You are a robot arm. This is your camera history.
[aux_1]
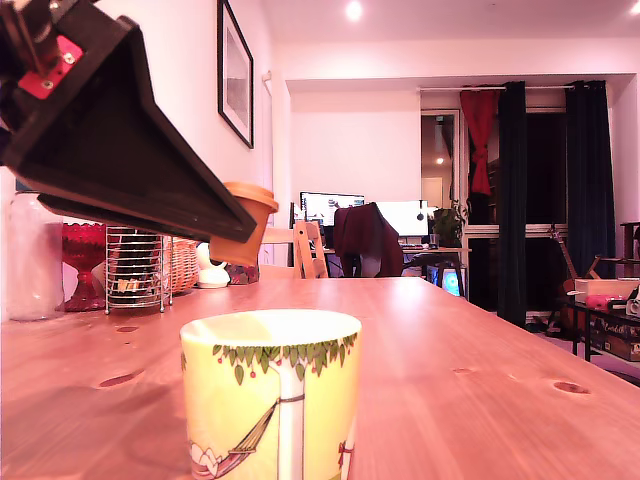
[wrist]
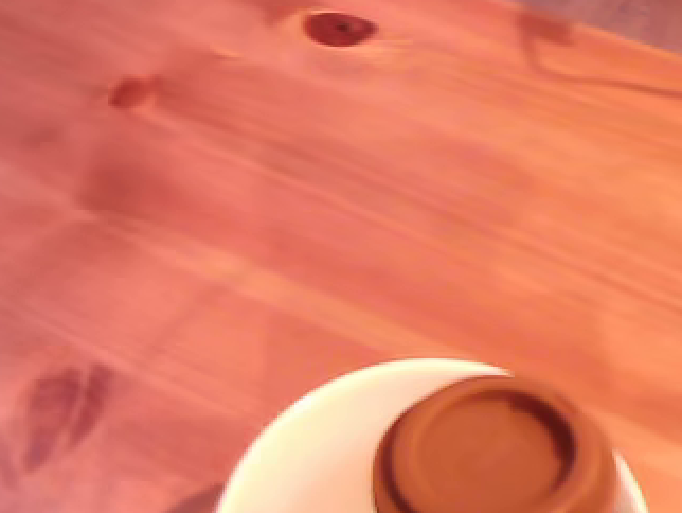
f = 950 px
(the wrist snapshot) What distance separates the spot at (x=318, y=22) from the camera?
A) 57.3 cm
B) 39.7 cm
B
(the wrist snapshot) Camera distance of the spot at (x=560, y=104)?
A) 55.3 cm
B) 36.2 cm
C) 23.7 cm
B
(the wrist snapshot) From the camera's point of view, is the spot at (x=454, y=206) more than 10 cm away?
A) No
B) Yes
B
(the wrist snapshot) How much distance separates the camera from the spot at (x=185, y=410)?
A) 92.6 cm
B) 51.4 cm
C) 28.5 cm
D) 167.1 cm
C
